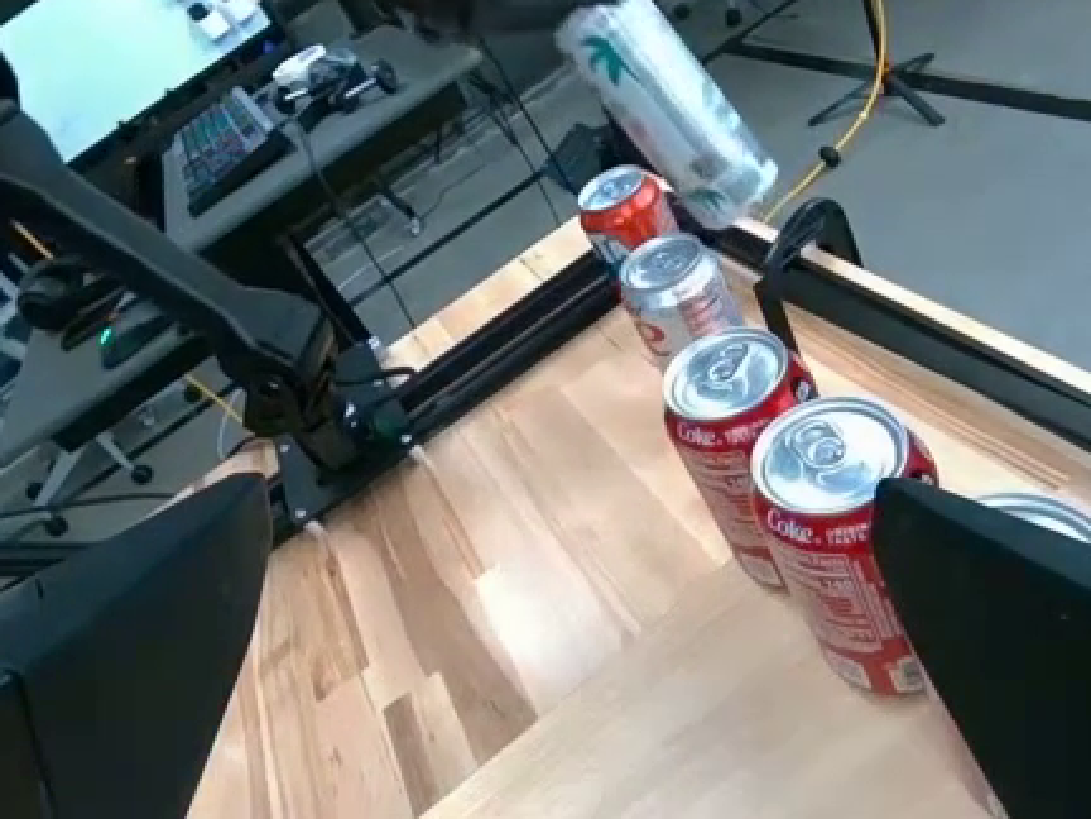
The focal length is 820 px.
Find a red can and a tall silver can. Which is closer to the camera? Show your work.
Red can: pixel (839, 443), depth ≈ 29.4 cm
Tall silver can: pixel (620, 41), depth ≈ 46.0 cm
Comparison: 29.4 < 46.0
Closer to the camera: red can
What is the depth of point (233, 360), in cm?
62.2
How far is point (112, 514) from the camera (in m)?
2.697
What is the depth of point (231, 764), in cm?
54.7
